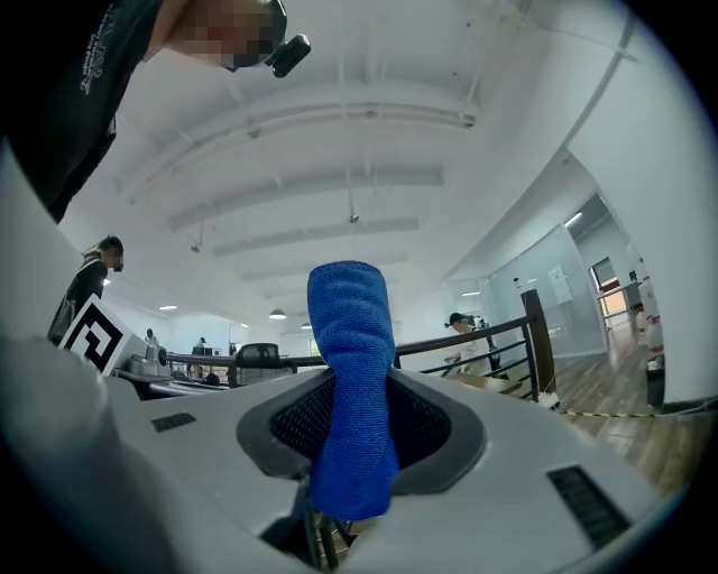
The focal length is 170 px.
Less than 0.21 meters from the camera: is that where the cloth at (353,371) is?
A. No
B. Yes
B. Yes
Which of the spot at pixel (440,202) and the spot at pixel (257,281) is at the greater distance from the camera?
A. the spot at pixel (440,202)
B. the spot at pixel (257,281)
B. the spot at pixel (257,281)
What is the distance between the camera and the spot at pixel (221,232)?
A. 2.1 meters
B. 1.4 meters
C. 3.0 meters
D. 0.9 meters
C. 3.0 meters
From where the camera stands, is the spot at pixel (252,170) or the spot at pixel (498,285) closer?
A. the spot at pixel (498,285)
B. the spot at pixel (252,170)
B. the spot at pixel (252,170)
